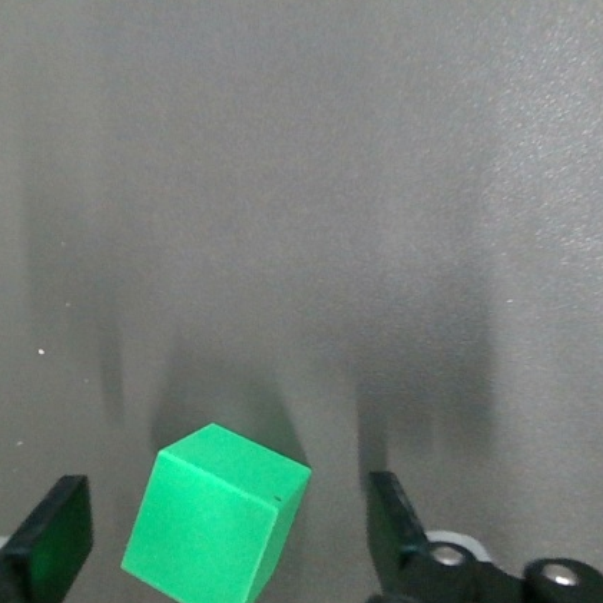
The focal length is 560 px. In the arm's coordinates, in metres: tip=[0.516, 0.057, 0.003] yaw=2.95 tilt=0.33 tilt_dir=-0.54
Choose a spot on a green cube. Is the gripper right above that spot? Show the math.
Green cube: pixel (215, 542)
Going straight down, the gripper lands at: (230, 516)
Offset right in the image ≈ 0.007 m (measured in the arm's xy plane; from this camera angle, the point appears left of the landing spot)
Offset up in the image ≈ 0.004 m
Image right, in the arm's axes = (cos(yaw), sin(yaw)) = (cos(2.95), sin(2.95)) = (-0.982, 0.190)
Image up, in the arm's axes = (-sin(yaw), cos(yaw)) = (-0.190, -0.982)
Move = offset right × image right + offset up × image up = 0.007 × (-0.982, 0.190) + 0.004 × (-0.190, -0.982) = (-0.008, -0.003) m
Target = tip + move = (0.516, 0.057) + (-0.008, -0.003) = (0.508, 0.054) m
Length of the move = √((-0.008)² + (-0.003)²) = 0.009 m
Lined up (within 0.02 m)? 0.009 < 0.02, so yes
